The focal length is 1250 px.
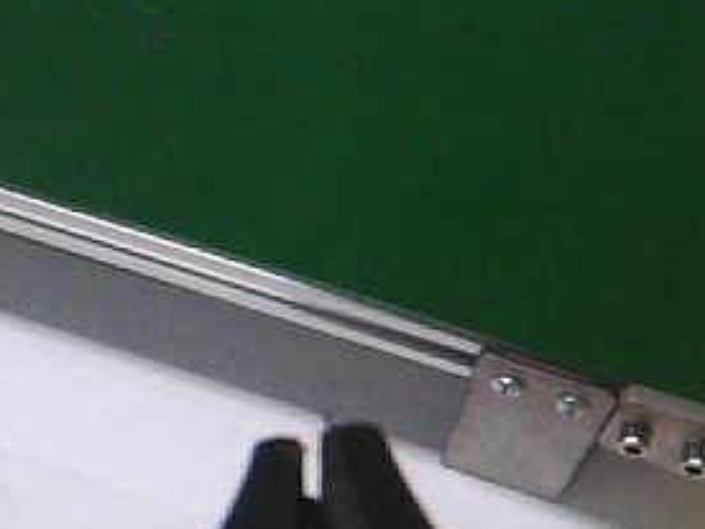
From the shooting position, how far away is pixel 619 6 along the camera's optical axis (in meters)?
0.356

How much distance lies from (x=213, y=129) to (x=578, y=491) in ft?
0.469

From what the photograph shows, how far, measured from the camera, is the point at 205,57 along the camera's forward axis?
13.15 inches

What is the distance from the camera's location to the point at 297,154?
32.1 cm

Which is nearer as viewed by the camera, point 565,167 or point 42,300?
point 565,167

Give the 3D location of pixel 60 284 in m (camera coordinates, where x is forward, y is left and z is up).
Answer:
(0.375, 0.088, -0.006)

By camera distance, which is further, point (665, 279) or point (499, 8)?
point (499, 8)

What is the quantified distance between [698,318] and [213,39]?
0.144 metres

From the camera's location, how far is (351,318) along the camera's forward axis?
1.003 ft

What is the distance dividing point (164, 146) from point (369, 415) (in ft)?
0.328

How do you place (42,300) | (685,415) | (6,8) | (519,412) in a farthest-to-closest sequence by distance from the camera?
(42,300) > (6,8) > (519,412) > (685,415)

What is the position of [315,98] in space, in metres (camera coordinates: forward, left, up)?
(0.330, 0.010, 0.044)

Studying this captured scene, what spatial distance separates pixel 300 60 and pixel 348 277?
67 millimetres

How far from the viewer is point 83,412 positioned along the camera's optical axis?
35.6 centimetres

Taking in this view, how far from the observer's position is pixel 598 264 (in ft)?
1.024

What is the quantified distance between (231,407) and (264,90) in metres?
0.092

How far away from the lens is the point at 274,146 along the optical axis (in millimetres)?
322

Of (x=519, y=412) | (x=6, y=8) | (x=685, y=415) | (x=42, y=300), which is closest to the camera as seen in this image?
(x=685, y=415)

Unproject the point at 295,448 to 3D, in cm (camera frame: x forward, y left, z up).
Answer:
(11.1, 0.5, -1.6)

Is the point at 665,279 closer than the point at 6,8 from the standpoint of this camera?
Yes

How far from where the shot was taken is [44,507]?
0.341m

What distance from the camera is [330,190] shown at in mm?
317

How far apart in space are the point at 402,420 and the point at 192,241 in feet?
0.296
